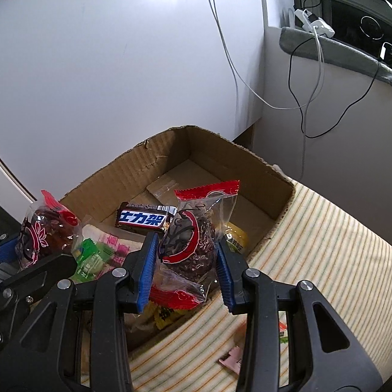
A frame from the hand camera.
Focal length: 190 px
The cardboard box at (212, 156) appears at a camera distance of 23.2 cm.
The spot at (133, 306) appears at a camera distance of 6.2 cm.
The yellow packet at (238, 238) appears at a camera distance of 17.3 cm.
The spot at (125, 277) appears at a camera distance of 7.1 cm.
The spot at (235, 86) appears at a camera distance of 37.3 cm.
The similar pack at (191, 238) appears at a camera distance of 9.3 cm.
